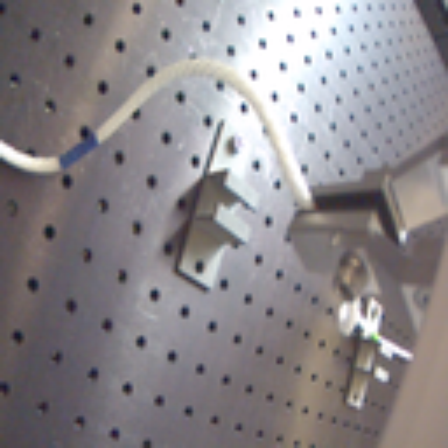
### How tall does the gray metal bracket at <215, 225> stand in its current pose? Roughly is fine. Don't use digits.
Three centimetres

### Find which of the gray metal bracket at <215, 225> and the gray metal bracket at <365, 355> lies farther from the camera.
The gray metal bracket at <365, 355>

